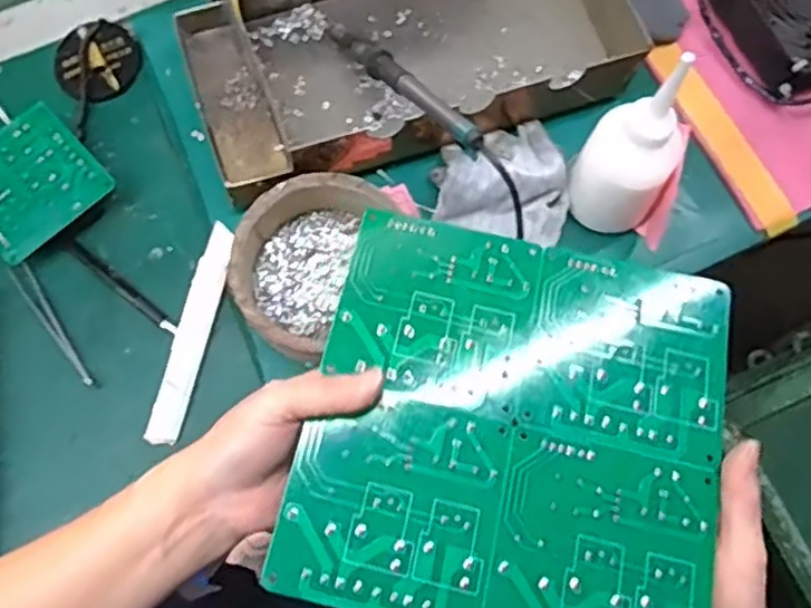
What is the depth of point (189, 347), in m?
0.51
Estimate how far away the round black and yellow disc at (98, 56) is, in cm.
58.6
